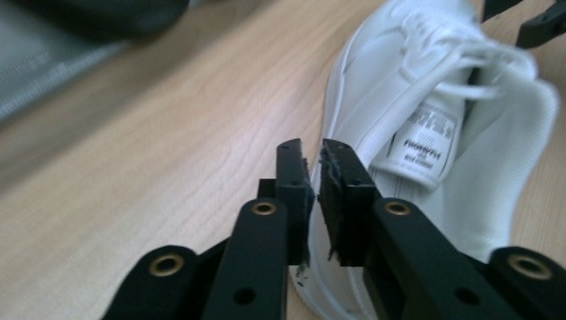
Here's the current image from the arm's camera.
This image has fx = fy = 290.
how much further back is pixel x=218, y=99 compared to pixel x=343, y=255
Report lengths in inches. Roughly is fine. approx. 5 in
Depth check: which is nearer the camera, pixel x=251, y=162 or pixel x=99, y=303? pixel x=99, y=303
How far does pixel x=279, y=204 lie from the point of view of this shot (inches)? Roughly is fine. approx. 3 in
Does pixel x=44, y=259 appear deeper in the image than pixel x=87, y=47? no
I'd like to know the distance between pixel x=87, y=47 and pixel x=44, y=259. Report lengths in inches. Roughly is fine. approx. 6 in
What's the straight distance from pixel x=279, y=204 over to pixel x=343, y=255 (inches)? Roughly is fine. approx. 1 in
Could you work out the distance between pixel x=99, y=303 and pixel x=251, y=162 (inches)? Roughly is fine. approx. 4 in
